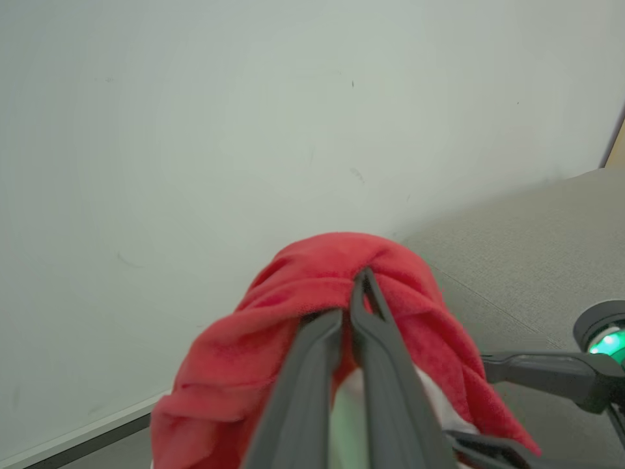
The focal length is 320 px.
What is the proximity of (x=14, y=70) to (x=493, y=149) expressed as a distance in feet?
3.187

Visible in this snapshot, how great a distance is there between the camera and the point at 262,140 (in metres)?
0.535

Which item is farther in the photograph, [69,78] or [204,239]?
[204,239]

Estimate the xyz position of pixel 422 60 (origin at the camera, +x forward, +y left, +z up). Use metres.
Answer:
(0.623, -0.219, 0.346)

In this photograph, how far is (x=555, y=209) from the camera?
65.5cm

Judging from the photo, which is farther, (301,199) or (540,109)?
(540,109)

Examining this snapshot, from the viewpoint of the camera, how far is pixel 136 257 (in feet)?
1.670

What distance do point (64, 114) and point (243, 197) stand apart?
25.4 centimetres

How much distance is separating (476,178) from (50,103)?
91.7cm

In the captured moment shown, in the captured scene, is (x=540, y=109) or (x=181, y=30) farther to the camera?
(x=540, y=109)

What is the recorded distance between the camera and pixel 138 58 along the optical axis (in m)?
0.415

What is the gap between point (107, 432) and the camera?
59.3 cm

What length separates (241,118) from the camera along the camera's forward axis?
0.506 metres

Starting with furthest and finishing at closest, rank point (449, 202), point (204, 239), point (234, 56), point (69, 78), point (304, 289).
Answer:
point (449, 202)
point (204, 239)
point (234, 56)
point (69, 78)
point (304, 289)

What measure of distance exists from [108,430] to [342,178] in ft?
2.157

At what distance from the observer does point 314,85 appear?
0.541m

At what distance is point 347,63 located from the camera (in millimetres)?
552

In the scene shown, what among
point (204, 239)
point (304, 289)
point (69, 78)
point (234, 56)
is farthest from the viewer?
point (204, 239)

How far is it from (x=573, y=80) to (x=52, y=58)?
127.6 centimetres

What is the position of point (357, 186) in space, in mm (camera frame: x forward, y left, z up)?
(674, -96, 102)

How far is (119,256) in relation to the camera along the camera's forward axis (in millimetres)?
497

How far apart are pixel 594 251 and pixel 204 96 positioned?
680mm

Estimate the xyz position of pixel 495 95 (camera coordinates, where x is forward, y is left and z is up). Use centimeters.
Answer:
(76.8, -45.9, 35.2)
